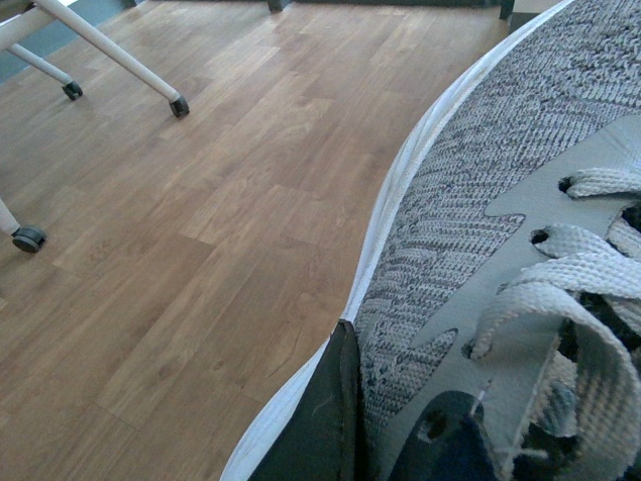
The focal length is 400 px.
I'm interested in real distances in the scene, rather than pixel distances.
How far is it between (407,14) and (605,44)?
1.427 meters

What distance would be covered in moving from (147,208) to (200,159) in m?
0.183

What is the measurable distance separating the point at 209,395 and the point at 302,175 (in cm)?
48.4

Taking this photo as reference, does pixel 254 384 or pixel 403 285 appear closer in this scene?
pixel 403 285

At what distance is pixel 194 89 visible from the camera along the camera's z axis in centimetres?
126.7

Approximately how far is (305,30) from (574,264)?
1536 millimetres

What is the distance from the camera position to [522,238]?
7.6 centimetres

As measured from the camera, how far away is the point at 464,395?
6.3 cm

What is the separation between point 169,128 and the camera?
1.132 m

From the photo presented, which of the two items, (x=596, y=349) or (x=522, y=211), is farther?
(x=522, y=211)

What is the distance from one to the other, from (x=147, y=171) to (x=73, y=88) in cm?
67.2

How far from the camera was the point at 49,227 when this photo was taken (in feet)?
3.070

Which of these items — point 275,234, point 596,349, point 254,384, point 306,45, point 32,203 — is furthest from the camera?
point 306,45

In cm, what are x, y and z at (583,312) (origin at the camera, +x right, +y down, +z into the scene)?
(4.0, 1.1, 6.0)

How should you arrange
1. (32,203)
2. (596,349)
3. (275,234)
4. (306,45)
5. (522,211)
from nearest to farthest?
(596,349) < (522,211) < (275,234) < (32,203) < (306,45)

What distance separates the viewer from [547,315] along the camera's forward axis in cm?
6.3

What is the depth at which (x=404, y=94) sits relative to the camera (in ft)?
3.306

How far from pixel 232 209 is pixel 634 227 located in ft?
2.674

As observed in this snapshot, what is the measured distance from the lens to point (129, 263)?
2.637 ft

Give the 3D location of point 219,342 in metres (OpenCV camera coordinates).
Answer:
(-0.162, 0.163, 0.643)

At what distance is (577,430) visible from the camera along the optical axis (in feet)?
0.194

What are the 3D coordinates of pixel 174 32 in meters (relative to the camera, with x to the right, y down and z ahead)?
(-0.603, -0.855, 1.659)
